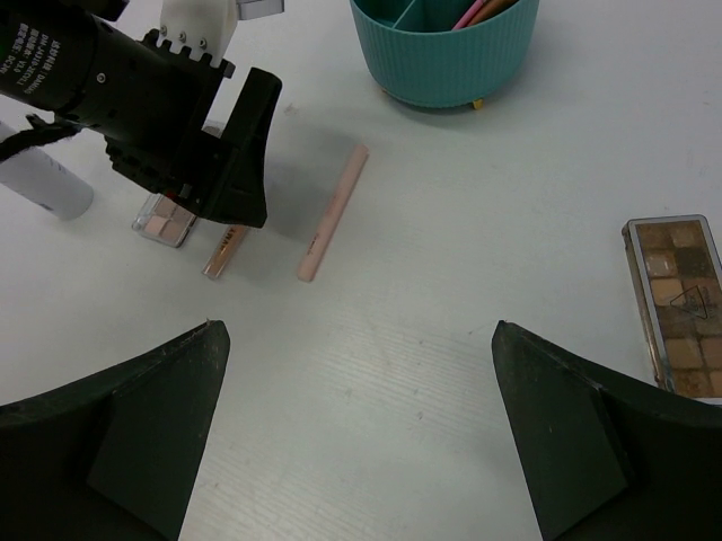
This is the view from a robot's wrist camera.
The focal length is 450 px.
- Should the TCP slide left or right to align with the white bottle at (31, 174)?
A) right B) left
- B) left
- Is 10 centimeters more than the distance from the fingertips to the pale pink stick at (350, 177)?
A) No B) Yes
- A) No
- For alignment with the eyeshadow palette at (164, 222), what lateral step should the arm take?
A) 18 centimeters to the left B) 18 centimeters to the right
- A) 18 centimeters to the left
- What forward advance puts the fingertips level with the eyeshadow palette at (164, 222)?
A) 7 centimeters B) 21 centimeters C) 12 centimeters D) 38 centimeters
- B) 21 centimeters
